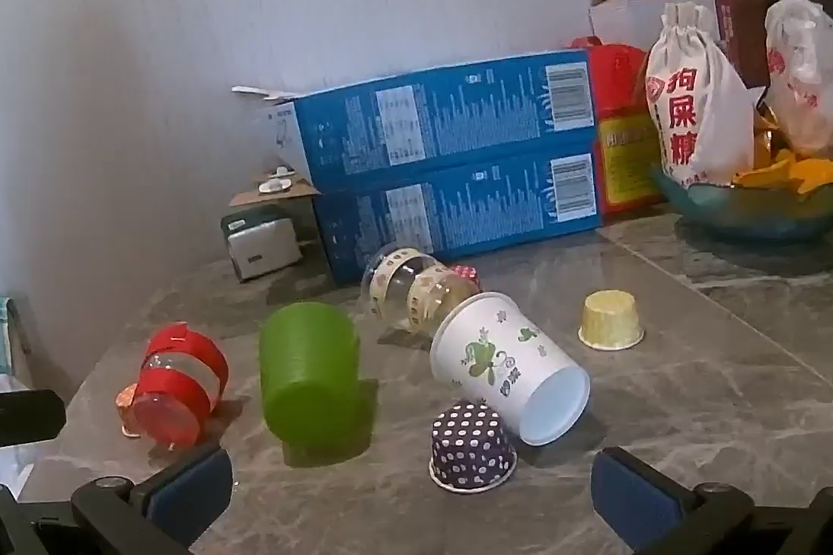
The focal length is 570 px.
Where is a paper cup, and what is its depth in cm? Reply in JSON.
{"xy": [489, 352], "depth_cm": 31.3}
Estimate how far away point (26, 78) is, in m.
0.650
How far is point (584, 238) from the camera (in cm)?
58.5
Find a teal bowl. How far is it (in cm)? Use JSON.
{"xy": [730, 212], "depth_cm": 44.4}
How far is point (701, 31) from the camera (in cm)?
45.2
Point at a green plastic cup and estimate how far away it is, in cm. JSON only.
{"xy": [307, 342], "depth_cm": 35.4}
